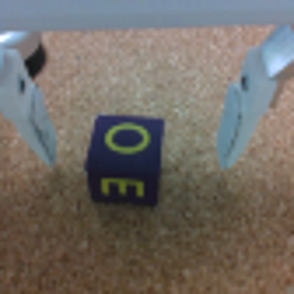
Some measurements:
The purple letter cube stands 3.5 cm high.
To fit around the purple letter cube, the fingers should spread 3.3 cm.
